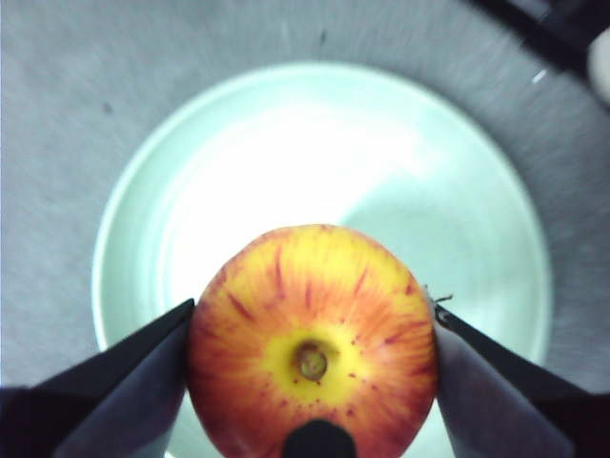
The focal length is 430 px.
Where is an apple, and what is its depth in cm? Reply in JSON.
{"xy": [314, 338], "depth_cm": 10.2}
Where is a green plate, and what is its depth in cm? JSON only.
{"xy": [324, 162], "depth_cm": 21.2}
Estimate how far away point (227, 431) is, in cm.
10.1
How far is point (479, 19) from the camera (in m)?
0.21
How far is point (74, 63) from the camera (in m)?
0.24
